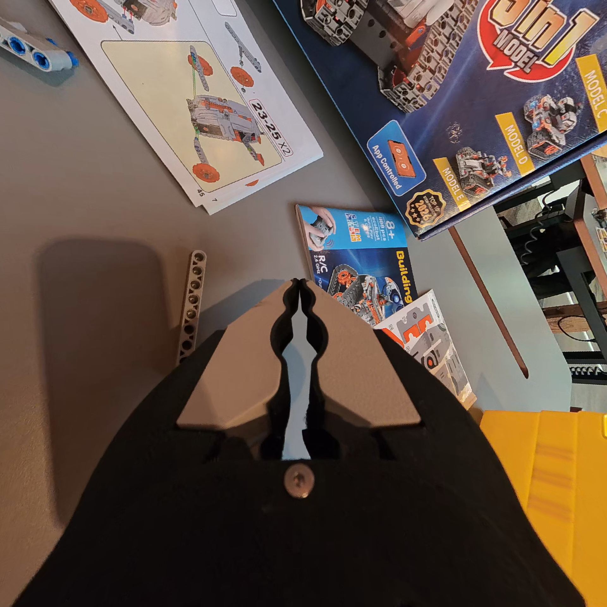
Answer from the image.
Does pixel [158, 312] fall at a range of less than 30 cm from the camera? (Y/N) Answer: Y
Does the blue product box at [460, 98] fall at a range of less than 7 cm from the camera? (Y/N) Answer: N
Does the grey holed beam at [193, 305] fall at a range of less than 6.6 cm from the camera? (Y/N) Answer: N
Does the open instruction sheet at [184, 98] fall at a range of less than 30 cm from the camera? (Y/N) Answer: Y
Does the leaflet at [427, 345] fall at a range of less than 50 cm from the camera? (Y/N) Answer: Y
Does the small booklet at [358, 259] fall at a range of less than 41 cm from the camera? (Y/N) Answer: Y
